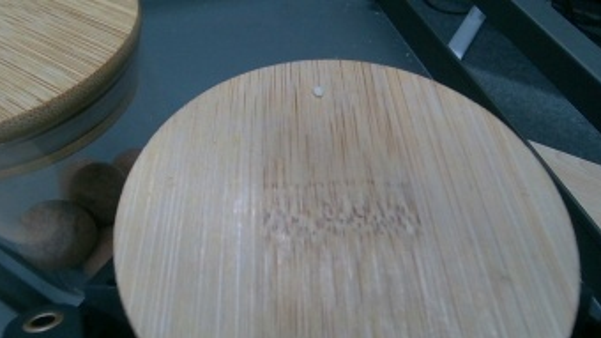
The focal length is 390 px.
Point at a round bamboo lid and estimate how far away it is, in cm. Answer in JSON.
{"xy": [403, 292], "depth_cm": 5.7}
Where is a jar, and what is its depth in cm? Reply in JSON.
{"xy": [23, 73], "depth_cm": 7.3}
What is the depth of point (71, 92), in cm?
7.1
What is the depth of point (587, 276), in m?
0.139
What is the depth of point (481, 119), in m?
0.073
